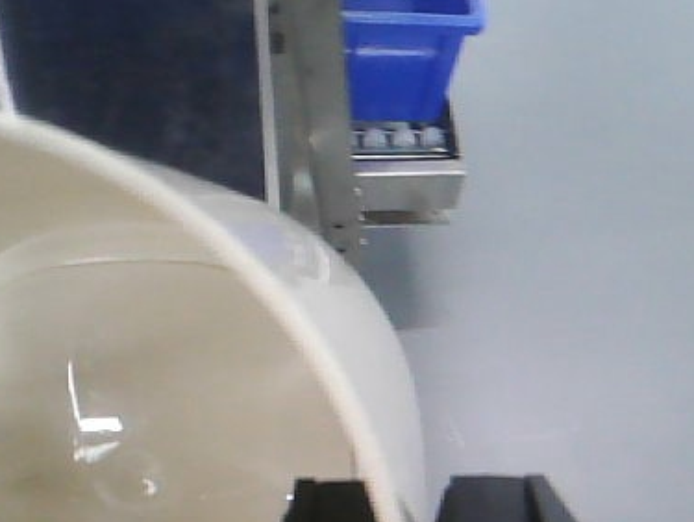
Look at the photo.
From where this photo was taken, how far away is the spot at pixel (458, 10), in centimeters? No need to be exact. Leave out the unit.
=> 111
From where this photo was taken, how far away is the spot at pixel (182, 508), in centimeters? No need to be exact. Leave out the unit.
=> 19
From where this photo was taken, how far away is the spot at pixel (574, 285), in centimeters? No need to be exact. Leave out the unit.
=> 123
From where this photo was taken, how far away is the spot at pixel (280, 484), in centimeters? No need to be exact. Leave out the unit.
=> 19
